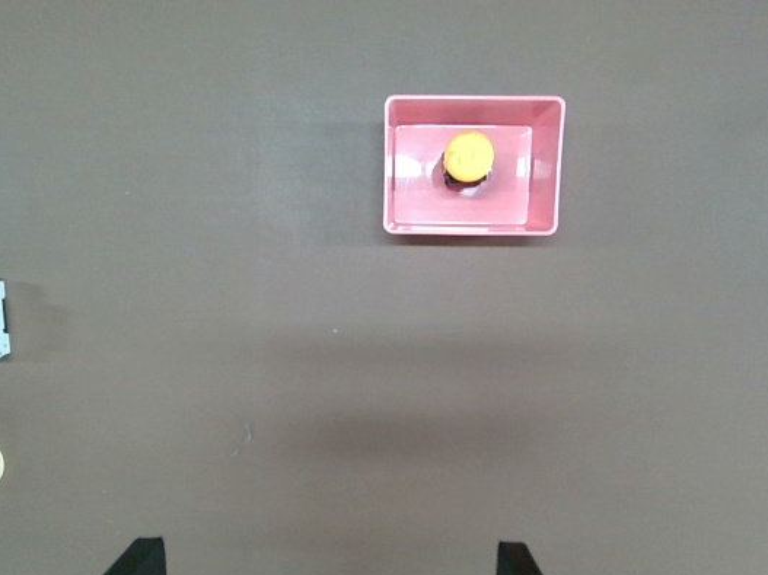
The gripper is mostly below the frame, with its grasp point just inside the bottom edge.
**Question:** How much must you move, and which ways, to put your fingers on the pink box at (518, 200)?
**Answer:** Right by 5.9 in / up by 6.3 in / forward by 15.2 in.

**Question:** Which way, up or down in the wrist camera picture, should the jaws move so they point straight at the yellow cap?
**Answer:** Up.

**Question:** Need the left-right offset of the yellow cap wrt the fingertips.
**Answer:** Right by 3.5 in.

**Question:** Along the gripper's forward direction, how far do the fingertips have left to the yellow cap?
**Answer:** 11.8 in.

